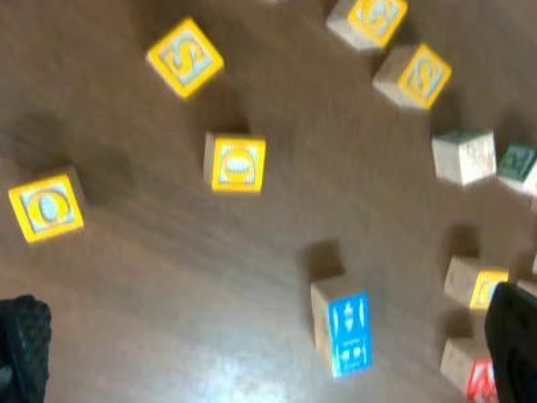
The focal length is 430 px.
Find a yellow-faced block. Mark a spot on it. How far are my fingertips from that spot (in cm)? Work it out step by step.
Where the fingertips would meet: at (249, 318), depth ~ 9.5 cm
Yellow-faced block: at (44, 200), depth ~ 22.7 cm
Forward = object depth - fingertip depth = 22.7 - 9.5 = 13.2 cm
Right of the fingertips ~ -11.0 cm
Down from the fingertips ~ -1.6 cm
Straight-line distance = sqrt(forward**2 + right**2 + down**2) = sqrt(13.2**2 + (-11.0)**2 + (-1.6)**2) = 17.3 cm
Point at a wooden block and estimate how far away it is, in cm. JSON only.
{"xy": [369, 11], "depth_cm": 25.4}
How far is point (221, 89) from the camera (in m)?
0.27
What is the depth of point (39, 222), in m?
0.23
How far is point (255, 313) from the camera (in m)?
0.31
